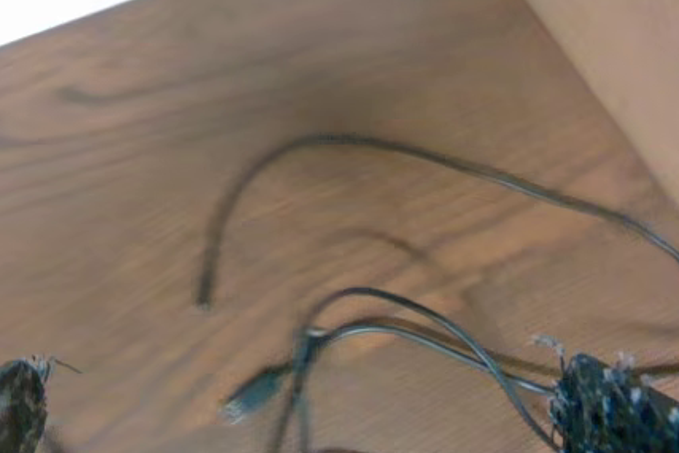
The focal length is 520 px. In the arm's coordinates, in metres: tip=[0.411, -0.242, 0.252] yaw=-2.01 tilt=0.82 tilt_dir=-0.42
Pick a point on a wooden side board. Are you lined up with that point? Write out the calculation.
Wooden side board: pixel (3, 188)
Where the gripper would land if lowered vertically: (298, 430)
Gap right in the image ≈ -0.228 m
Gap up in the image ≈ 0.172 m
Image right, in the arm's axes = (cos(yaw), sin(yaw)) = (cos(-2.01), sin(-2.01)) = (-0.425, -0.905)
Image up, in the arm's axes = (-sin(yaw), cos(yaw)) = (0.905, -0.425)
Move = gap right · image right + gap up · image up = -0.228 · (-0.425, -0.905) + 0.172 · (0.905, -0.425) = (0.253, 0.133) m
Target = tip + move = (0.411, -0.242) + (0.253, 0.133) = (0.664, -0.109) m
Length of the move = √(0.253² + 0.133²) = 0.286 m
Lined up (within 0.02 m)? 0.286 ≥ 0.02, so no
